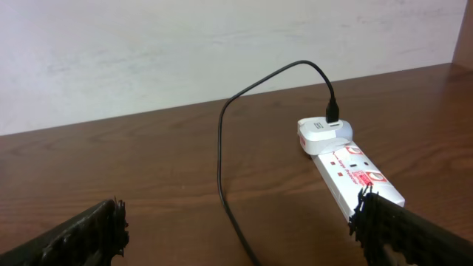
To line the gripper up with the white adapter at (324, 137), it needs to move thirteen centimetres right.
